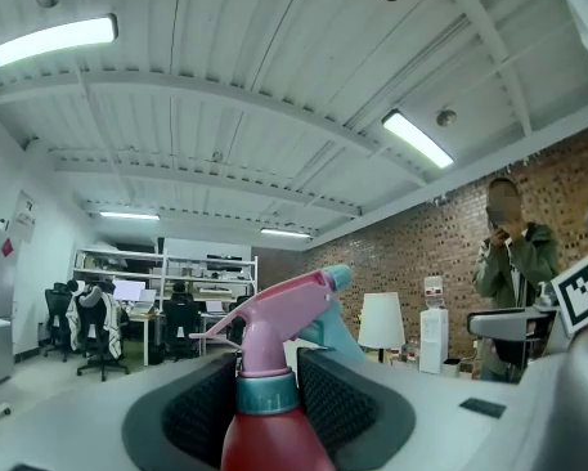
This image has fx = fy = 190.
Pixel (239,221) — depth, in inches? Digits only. 166
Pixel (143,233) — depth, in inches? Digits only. 134
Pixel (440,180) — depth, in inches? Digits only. 103
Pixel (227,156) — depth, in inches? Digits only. 94
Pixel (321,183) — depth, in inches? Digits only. 123
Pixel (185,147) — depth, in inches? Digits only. 83
